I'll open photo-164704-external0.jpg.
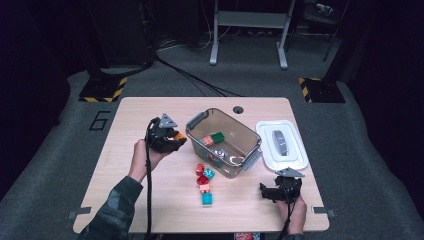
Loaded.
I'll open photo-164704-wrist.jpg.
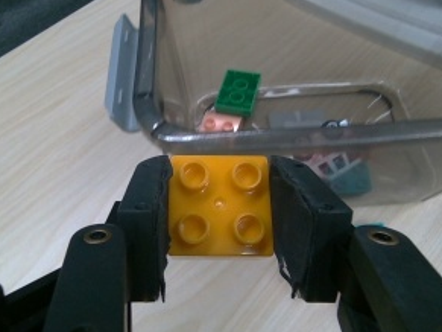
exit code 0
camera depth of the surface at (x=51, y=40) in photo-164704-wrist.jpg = 38 centimetres
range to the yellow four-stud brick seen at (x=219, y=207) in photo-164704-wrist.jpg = 11 centimetres
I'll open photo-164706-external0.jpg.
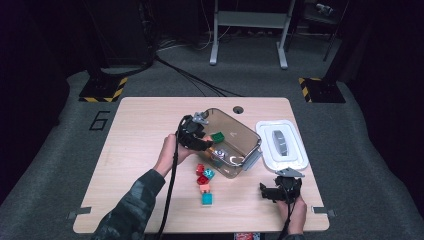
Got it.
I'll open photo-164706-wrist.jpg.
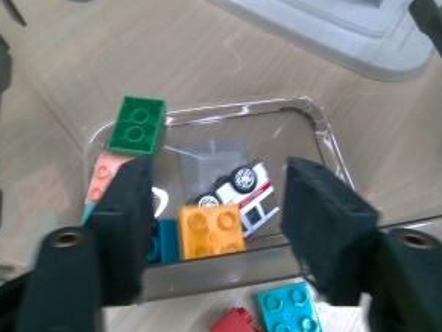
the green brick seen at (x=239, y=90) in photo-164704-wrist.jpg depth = 30 centimetres
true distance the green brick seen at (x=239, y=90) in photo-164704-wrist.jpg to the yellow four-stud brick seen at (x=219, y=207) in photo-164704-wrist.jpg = 21 centimetres
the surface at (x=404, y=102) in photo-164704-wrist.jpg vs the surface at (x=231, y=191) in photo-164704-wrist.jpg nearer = The surface at (x=231, y=191) in photo-164704-wrist.jpg
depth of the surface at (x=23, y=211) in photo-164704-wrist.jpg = 27 centimetres
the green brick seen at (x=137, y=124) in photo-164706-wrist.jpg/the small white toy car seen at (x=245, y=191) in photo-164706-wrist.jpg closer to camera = The small white toy car
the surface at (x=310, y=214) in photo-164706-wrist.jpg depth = 9 centimetres
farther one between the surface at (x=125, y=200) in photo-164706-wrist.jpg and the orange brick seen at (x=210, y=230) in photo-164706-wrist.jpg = The orange brick seen at (x=210, y=230) in photo-164706-wrist.jpg
